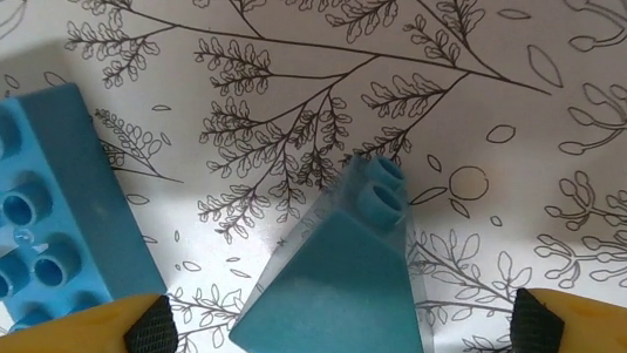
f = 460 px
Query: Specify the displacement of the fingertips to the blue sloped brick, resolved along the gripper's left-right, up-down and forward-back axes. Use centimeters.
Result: 0.2 to the left, then 0.7 up, then 0.5 back
